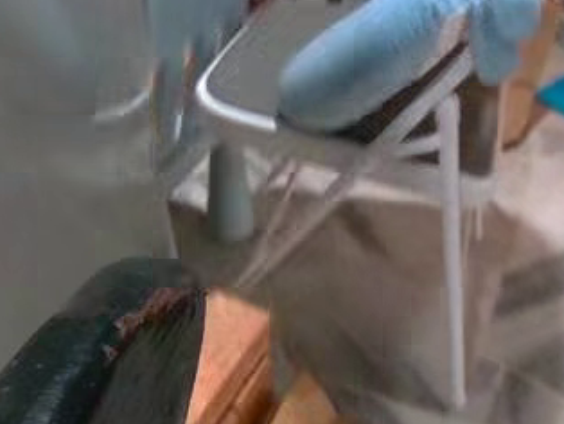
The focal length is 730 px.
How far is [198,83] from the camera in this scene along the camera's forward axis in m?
0.890

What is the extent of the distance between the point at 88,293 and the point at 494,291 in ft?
3.879

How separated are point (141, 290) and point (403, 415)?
975mm

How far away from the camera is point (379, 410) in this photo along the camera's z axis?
3.305 feet

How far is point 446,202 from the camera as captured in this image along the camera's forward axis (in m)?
0.806

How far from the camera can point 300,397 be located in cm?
93.9

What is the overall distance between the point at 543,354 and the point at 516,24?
0.639 meters

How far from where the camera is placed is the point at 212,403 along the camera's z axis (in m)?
0.797

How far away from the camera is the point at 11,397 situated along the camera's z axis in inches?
2.66

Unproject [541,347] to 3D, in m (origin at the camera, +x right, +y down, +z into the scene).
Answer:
(0.413, 0.216, 1.106)

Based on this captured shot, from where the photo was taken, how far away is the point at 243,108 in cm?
84.9

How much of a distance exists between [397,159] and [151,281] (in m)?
0.732

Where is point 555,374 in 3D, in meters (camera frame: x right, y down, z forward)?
(0.422, 0.251, 1.065)

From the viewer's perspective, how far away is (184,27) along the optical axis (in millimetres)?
848

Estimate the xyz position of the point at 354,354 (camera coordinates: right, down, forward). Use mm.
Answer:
(111, 216, 1083)

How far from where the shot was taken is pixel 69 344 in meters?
0.073
